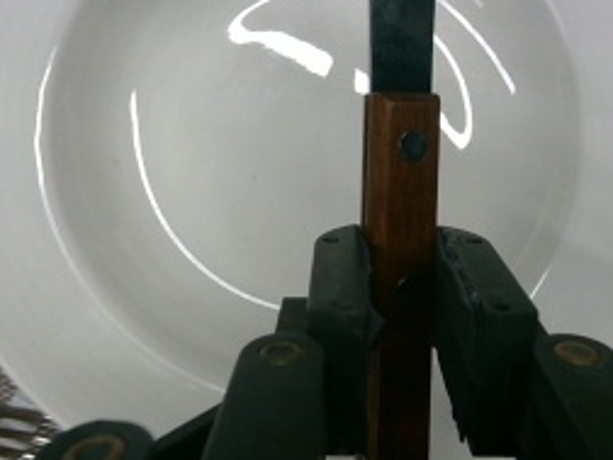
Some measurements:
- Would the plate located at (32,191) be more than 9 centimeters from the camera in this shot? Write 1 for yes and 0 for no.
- 1
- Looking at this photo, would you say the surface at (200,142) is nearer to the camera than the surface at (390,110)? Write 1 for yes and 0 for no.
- 0
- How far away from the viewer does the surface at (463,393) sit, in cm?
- Approx. 7.6 centimeters
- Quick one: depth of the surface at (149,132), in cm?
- Approx. 17.0 centimeters
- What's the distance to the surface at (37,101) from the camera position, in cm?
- Approx. 15.1 centimeters
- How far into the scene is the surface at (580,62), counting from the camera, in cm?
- Approx. 15.0 centimeters
